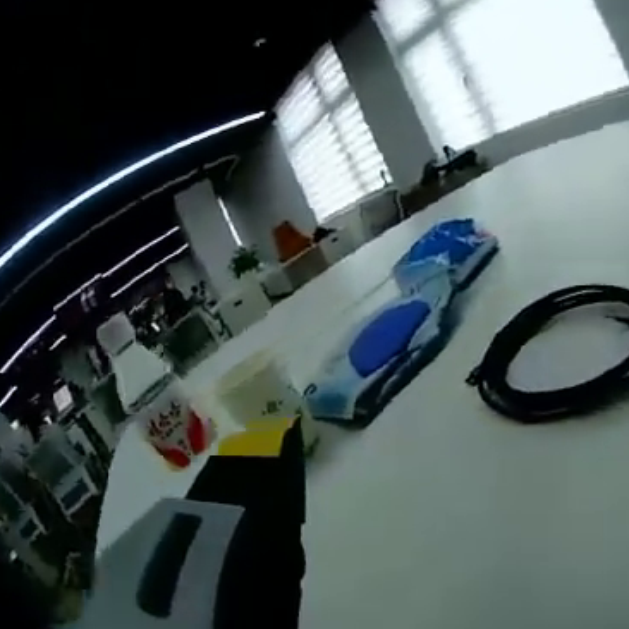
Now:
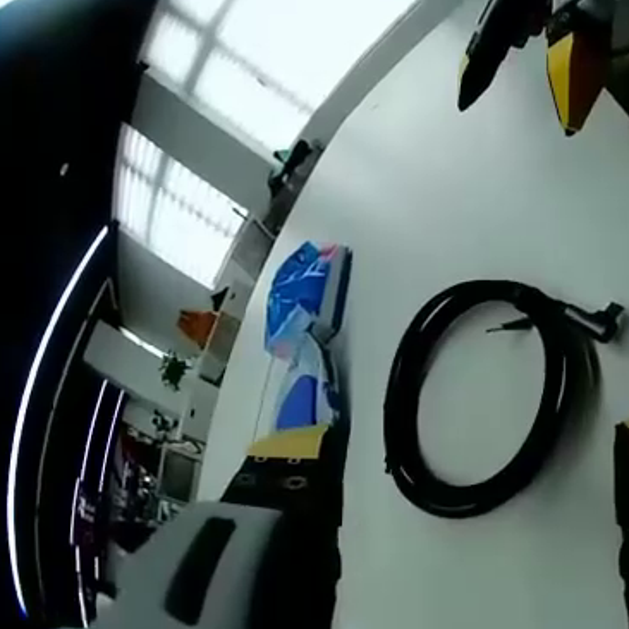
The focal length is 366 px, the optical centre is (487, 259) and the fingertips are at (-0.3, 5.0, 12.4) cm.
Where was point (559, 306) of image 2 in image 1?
out of view
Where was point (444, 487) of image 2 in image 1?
[511, 390]
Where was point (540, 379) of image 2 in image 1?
[625, 354]
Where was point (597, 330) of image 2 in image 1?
out of view
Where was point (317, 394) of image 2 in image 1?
[427, 317]
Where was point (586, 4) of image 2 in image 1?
out of view
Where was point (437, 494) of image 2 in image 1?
[503, 393]
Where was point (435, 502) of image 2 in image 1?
[498, 398]
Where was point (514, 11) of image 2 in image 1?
out of view
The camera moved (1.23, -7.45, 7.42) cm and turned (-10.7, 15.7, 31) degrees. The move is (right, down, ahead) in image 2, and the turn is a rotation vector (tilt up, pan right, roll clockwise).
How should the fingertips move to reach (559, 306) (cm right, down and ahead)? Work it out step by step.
Same point in image 1: out of view, so can't triangulate
Estimated depth ≈ 16.2 cm
Right of the camera = (x - centre x) × depth / focal length = (559 - 487) × 16.2 / 366 = 3.2 cm
Down from the camera = (y - centre y) × depth / focal length = (306 - 259) × 16.2 / 366 = 2.1 cm
From the fingertips = (right, down, depth) - fingertips = (3.2, 2.1, 16.2) - (-0.3, 5.0, 12.4) = (3.5, -2.9, 3.8) cm
Between the fingers? no
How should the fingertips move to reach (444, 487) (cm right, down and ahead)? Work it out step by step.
Same point in image 1: (511, 390)
Lens distortion: too large to triangulate
Estimated depth ≈ 15.2 cm
Right of the camera ≈ -2.1 cm
Down from the camera ≈ 11.1 cm
From the fingertips = (right, down, depth) - fingertips = (-2.1, 11.1, 15.2) - (-0.3, 5.0, 12.4) = (-1.8, 6.1, 2.8) cm
Between the fingers? no
